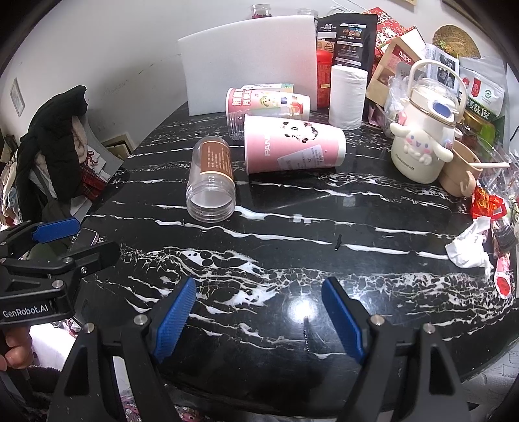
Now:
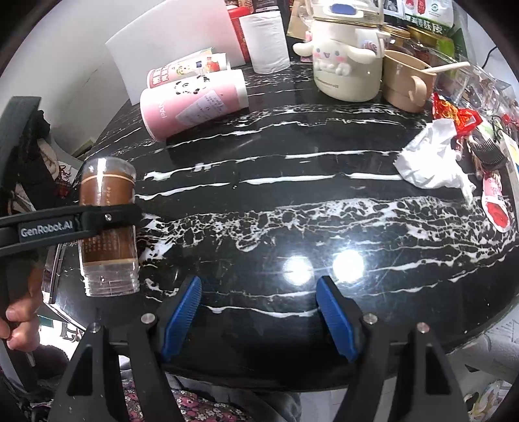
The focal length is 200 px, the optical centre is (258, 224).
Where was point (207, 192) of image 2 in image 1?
[310, 248]
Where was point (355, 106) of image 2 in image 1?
[419, 186]
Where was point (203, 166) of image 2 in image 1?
[302, 219]
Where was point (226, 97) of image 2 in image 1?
[328, 155]
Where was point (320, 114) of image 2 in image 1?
[395, 191]
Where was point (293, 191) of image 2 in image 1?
[382, 261]
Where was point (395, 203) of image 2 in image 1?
[443, 278]
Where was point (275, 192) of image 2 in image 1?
[369, 259]
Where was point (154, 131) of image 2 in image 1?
[250, 164]
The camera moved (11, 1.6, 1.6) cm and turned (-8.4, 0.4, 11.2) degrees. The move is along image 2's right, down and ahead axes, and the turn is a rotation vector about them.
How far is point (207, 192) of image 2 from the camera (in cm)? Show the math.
Match in image 1: (310, 248)
Lens distortion: small
Corrected for the turn = (310, 248) rotated by (8.4, -0.4, -11.2) degrees = (309, 208)
Disparity in x = 309 − 207 = 102 px
Pixels from centre = 309 − 258 = 51 px
Depth = (focal length × move right − pixels from centre × move ahead) / disparity = (200 × 11 − 51 × 1.6) / 102 = (2200 − 81.6) / 102 = 2118.4 / 102 = 20.8 cm
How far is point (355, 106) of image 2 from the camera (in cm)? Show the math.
Match in image 1: (419, 186)
Lens distortion: too large to triangulate
Depth by eye ≈ 21.9 cm
